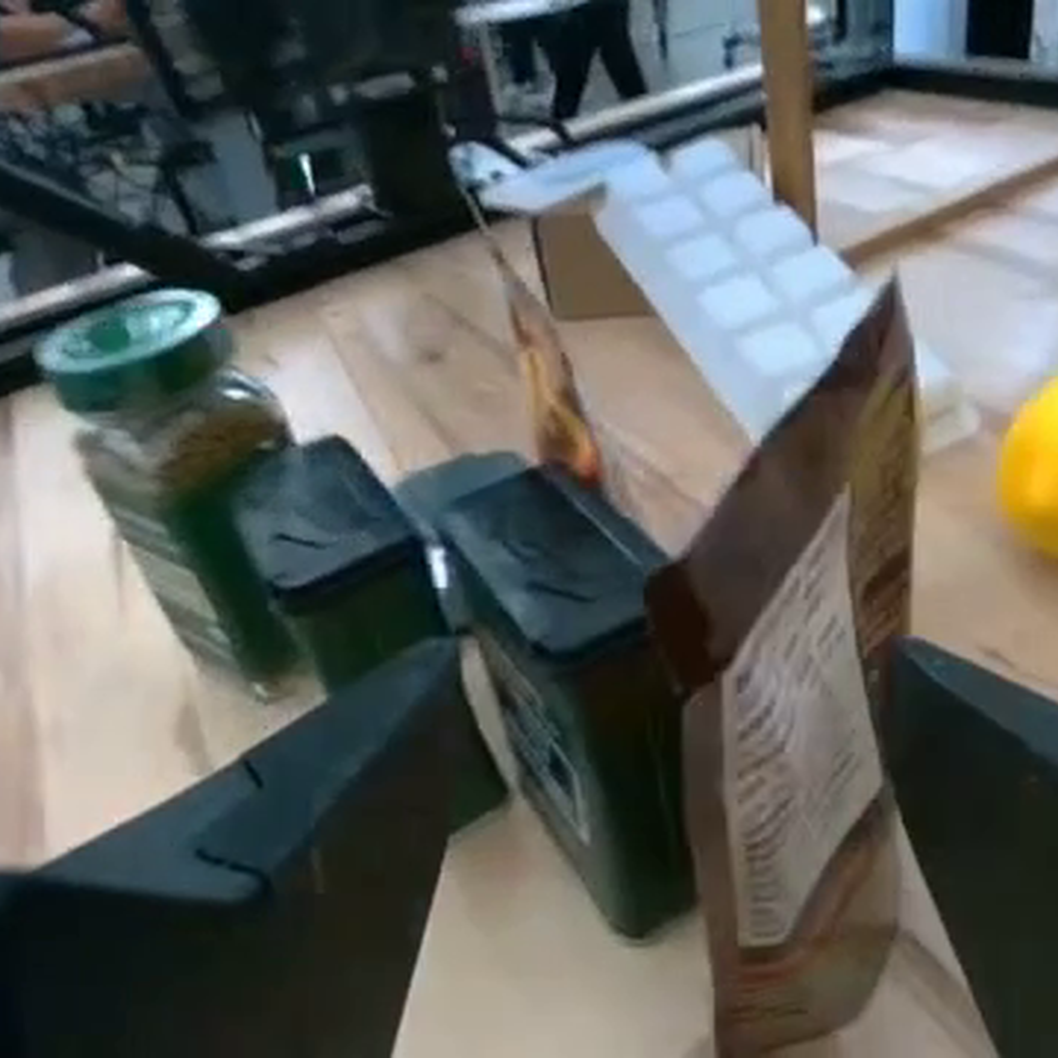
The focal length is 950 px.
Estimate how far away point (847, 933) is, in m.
0.161
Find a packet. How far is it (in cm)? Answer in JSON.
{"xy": [783, 598], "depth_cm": 11.6}
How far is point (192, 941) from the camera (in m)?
0.047
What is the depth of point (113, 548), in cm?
36.1
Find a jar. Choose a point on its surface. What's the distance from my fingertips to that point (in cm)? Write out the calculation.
Where the fingertips would meet: pixel (685, 688), depth ~ 10.9 cm
Jar: pixel (180, 415), depth ~ 23.1 cm
Forward = object depth - fingertip depth = 23.1 - 10.9 = 12.2 cm
Right of the fingertips ~ -11.1 cm
Down from the fingertips ~ -4.5 cm
Straight-line distance = sqrt(forward**2 + right**2 + down**2) = sqrt(12.2**2 + (-11.1)**2 + (-4.5)**2) = 17.1 cm
